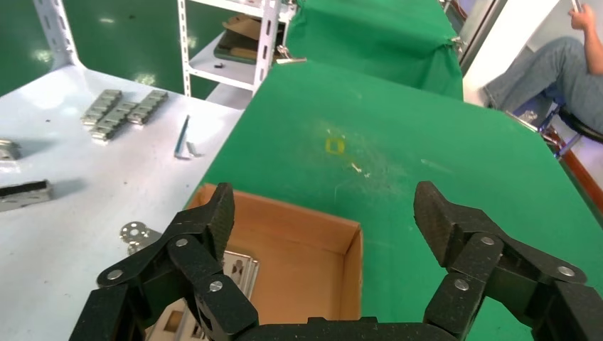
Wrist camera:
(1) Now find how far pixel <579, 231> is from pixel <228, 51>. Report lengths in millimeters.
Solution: 1589mm
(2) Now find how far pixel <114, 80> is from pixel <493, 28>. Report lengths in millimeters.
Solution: 1664mm
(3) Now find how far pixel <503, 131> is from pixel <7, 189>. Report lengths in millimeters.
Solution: 902mm
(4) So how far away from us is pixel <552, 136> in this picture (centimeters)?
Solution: 224cm
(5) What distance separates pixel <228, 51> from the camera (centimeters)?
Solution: 162cm
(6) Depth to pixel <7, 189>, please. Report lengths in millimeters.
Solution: 452mm
